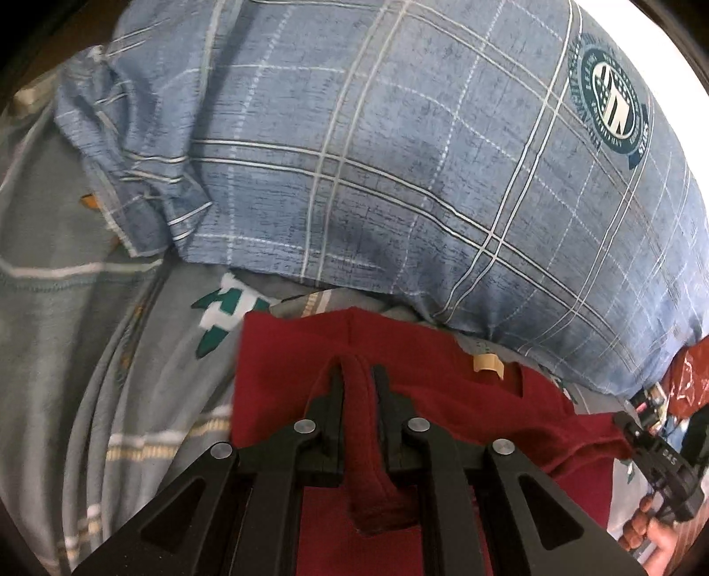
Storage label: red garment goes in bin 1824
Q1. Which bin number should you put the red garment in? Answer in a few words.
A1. Bin 1824

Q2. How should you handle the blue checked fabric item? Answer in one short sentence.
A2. Grip a loose fold of the fabric and lift it gently so it doesn't snag.

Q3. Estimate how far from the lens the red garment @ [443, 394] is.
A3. 19.3 centimeters

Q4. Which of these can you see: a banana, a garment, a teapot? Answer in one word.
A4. Garment

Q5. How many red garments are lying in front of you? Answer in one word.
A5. One

